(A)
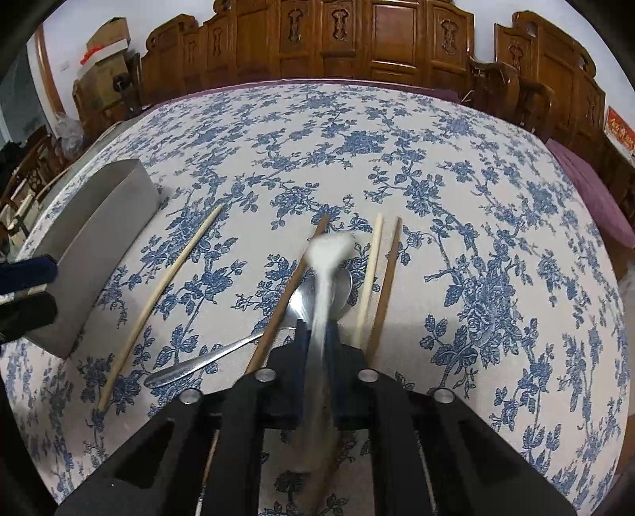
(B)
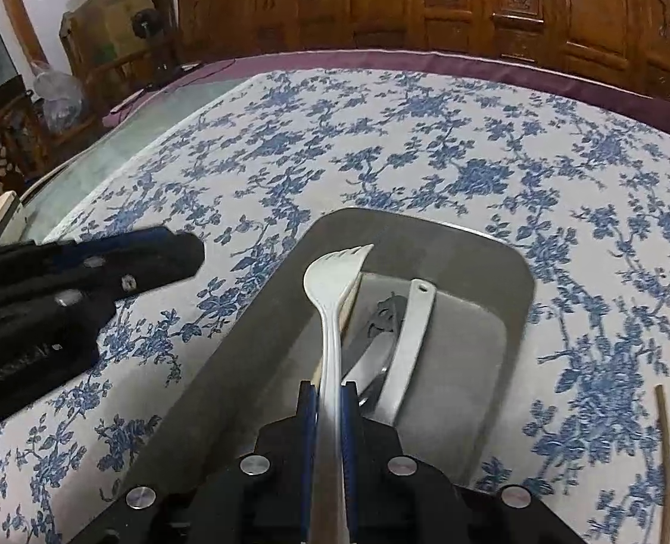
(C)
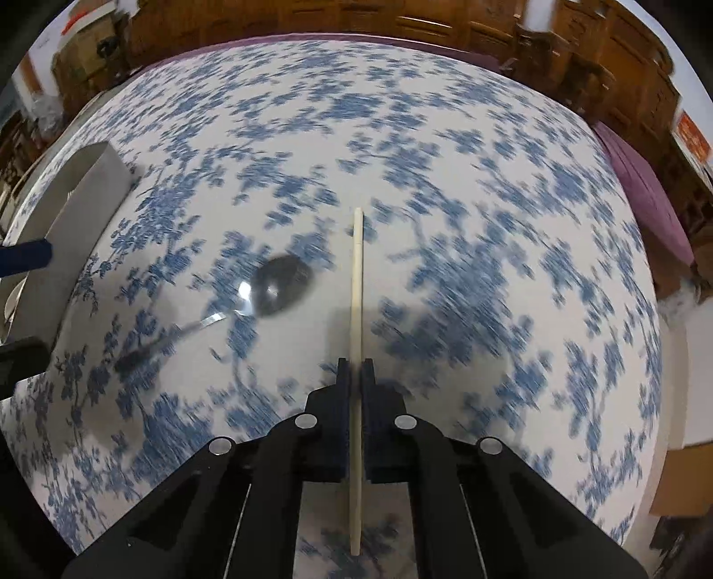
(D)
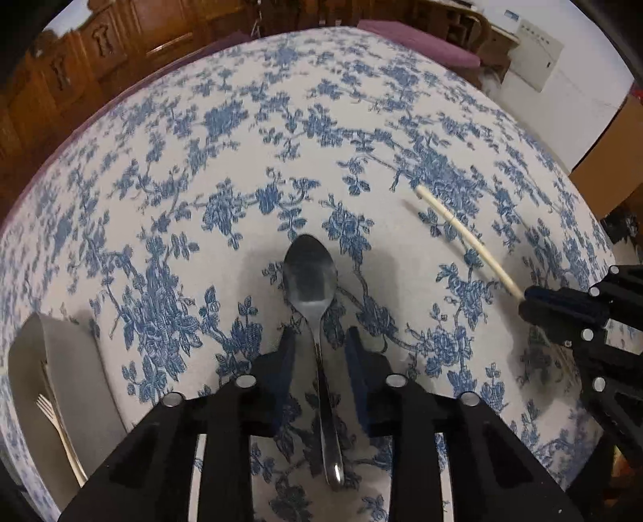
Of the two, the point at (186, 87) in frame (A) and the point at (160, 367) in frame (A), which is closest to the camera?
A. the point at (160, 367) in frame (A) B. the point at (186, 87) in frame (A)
A.

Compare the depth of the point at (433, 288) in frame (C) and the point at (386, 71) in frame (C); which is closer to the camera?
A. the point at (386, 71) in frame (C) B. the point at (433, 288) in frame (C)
B.

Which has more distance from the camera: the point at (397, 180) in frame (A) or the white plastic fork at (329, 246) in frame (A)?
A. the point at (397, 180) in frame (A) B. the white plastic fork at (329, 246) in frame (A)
A.

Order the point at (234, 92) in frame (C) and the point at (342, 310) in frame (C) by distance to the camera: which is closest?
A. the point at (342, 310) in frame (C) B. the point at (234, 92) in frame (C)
A.

